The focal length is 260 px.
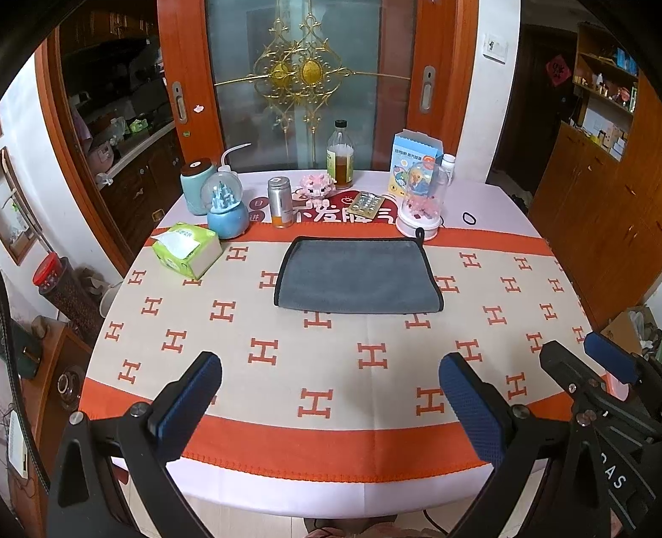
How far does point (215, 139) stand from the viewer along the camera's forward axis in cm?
73.1

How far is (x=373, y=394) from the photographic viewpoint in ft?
1.139

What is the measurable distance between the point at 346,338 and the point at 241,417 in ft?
0.678

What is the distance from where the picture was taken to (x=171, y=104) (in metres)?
0.640

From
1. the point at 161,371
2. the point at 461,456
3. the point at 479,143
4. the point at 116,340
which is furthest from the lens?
the point at 479,143

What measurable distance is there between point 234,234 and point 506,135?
11.720 feet

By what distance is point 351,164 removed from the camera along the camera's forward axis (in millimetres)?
675

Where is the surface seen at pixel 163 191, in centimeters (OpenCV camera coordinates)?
(-120.6, -57.3, 154.6)

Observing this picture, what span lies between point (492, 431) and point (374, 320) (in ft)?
1.229

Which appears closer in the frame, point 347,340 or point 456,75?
point 347,340

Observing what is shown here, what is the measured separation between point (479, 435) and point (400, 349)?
1.119 ft

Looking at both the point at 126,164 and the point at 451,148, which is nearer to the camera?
the point at 451,148

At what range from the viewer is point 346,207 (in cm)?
66.2

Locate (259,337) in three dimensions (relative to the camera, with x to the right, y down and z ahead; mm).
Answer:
(-118, 113, 410)

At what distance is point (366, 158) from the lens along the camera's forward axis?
0.861 m

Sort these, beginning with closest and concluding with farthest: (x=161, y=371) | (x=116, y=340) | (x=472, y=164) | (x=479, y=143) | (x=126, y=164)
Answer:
1. (x=161, y=371)
2. (x=116, y=340)
3. (x=479, y=143)
4. (x=472, y=164)
5. (x=126, y=164)

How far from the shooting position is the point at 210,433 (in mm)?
293

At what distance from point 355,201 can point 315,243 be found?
204 millimetres

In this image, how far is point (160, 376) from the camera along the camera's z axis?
0.346 m

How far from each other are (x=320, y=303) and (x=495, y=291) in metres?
0.374

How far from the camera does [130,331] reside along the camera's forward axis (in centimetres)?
39.8

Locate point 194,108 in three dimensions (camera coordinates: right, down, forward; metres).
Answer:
(-0.439, -0.531, 0.645)

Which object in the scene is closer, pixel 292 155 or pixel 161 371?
pixel 161 371
